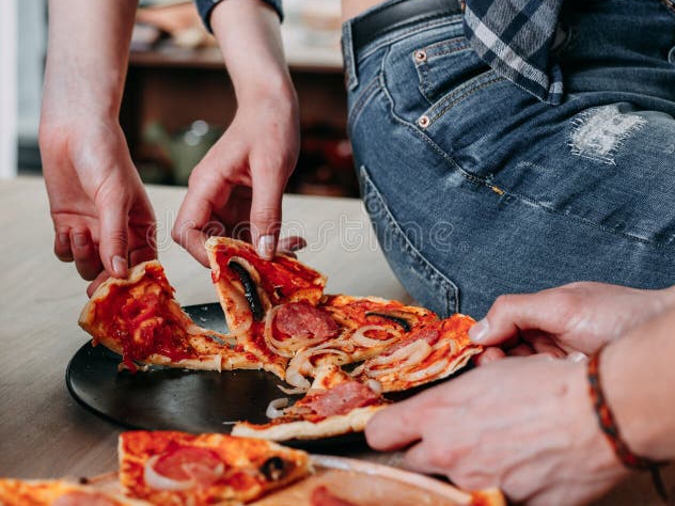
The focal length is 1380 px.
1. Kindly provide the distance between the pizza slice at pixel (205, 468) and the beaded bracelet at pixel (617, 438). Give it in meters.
0.249 m
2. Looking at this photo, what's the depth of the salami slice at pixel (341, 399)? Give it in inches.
38.1 in
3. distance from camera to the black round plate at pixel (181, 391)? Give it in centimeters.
102.7 cm
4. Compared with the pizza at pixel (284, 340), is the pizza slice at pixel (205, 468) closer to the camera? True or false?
True
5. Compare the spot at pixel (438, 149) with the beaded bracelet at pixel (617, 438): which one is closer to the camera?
The beaded bracelet at pixel (617, 438)
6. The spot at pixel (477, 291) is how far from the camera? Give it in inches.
45.4 in
